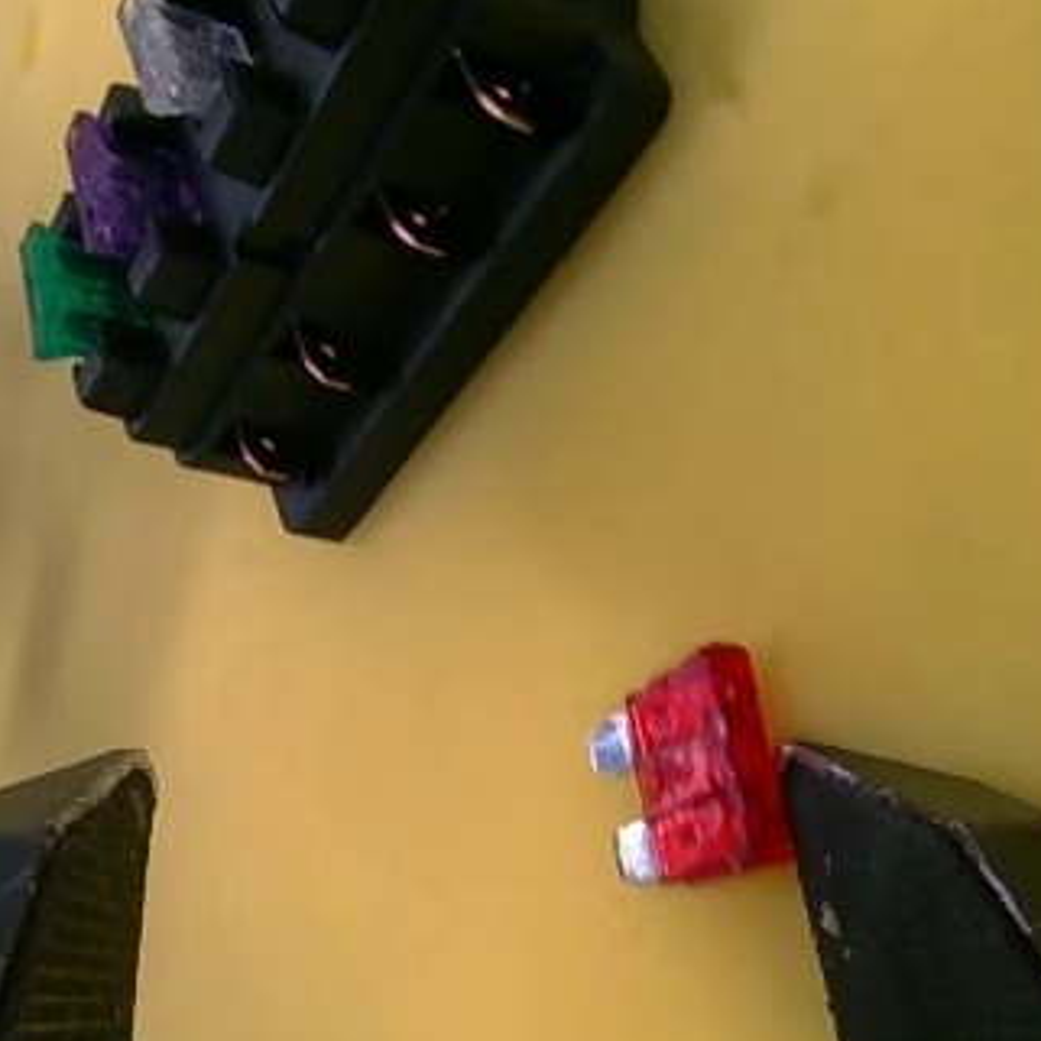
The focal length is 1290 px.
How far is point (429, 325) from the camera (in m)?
0.14
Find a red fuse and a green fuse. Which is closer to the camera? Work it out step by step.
Red fuse: at (695, 766), depth ≈ 10.5 cm
Green fuse: at (72, 290), depth ≈ 14.2 cm
Comparison: 10.5 < 14.2
Closer to the camera: red fuse
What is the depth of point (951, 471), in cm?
9.5
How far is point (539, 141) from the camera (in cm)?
12.3
